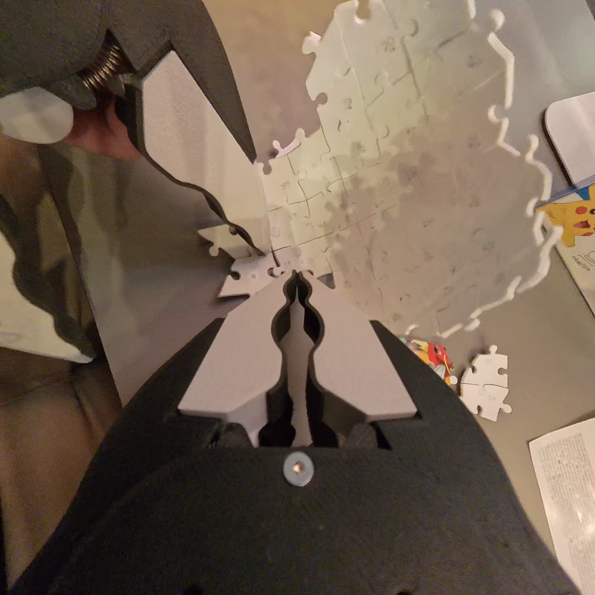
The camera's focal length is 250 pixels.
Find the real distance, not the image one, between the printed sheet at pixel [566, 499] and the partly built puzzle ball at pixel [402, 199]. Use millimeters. 251 millimetres
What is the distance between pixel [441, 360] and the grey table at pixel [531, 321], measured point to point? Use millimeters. 100 millimetres
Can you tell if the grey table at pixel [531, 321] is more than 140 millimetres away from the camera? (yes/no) yes
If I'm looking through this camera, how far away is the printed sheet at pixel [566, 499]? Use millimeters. 183 millimetres
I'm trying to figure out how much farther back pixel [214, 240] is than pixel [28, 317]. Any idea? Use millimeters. 58 millimetres
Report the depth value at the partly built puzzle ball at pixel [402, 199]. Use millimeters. 122 millimetres
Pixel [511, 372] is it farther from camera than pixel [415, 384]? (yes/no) yes
